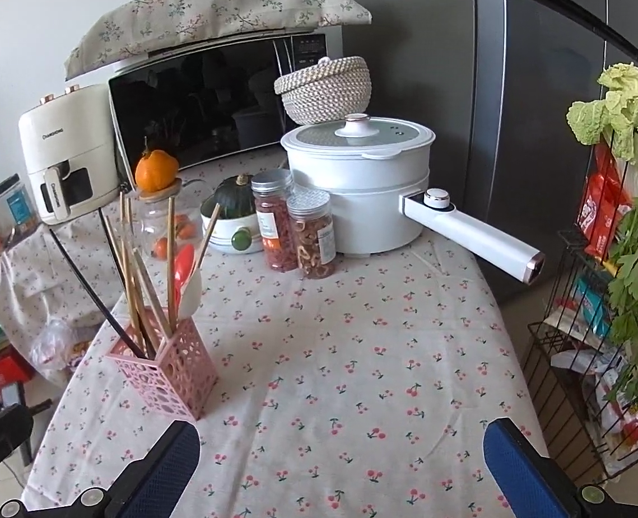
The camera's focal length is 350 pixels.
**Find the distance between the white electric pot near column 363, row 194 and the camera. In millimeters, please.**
465 mm

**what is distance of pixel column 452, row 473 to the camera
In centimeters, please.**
24.4 cm

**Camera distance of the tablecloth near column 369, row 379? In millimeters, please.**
351 mm

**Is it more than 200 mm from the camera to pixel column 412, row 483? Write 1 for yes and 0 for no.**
1

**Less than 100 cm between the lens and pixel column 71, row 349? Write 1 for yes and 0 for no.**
1

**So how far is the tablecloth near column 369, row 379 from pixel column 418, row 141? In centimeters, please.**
32.6 cm

